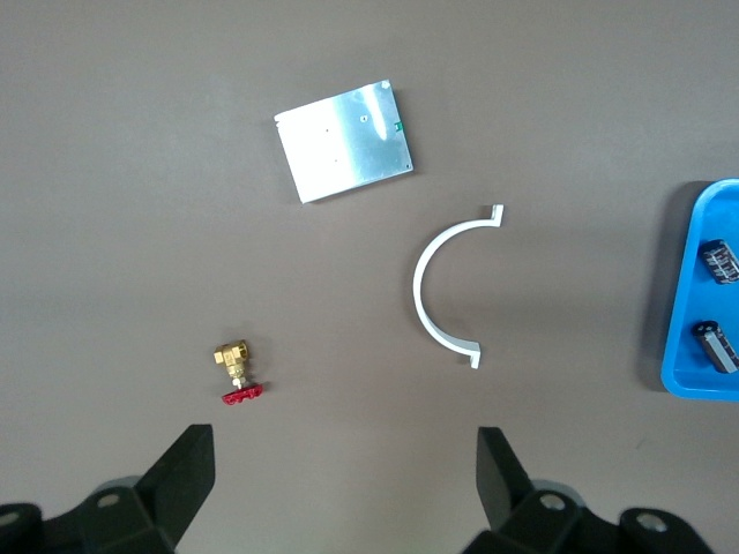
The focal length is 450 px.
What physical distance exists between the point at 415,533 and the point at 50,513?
0.52m

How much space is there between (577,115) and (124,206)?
55.2 cm

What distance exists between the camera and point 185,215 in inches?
21.57

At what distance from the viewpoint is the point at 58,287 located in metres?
0.57

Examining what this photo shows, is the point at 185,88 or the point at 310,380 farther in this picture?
the point at 310,380

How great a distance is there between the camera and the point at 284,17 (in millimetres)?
499

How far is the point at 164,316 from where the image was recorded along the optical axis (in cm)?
57.6

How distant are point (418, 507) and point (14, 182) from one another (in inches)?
26.40

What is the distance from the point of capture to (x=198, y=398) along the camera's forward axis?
598mm

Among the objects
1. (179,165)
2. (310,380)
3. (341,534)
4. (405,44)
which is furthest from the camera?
(341,534)

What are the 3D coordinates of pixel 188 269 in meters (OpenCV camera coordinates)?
(-0.232, -0.016, 0.562)

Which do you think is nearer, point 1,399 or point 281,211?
point 281,211

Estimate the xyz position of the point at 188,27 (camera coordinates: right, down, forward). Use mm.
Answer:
(-210, -290, 504)

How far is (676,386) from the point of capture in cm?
54.0

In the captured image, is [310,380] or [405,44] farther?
[310,380]

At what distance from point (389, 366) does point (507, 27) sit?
422 millimetres

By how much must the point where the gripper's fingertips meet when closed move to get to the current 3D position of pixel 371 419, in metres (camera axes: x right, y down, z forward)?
(0.008, 0.121, 0.432)

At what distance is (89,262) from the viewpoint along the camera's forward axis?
1.848 feet

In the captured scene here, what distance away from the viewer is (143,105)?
52.3 cm

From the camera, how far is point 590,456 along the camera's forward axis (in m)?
0.60

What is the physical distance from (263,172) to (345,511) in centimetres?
47.3

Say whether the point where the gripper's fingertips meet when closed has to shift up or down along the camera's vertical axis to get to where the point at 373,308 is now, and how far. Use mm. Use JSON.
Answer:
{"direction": "up", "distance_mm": 29}

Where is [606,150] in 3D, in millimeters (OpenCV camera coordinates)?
(272, -153, 517)

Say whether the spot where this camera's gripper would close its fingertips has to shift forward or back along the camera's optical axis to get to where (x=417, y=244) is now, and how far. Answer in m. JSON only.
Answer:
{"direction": "forward", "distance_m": 0.382}

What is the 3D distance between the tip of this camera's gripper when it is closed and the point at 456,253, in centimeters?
41.0

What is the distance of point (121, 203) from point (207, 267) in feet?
0.42

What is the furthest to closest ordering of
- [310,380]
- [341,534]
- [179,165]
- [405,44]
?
[341,534] > [310,380] > [179,165] > [405,44]
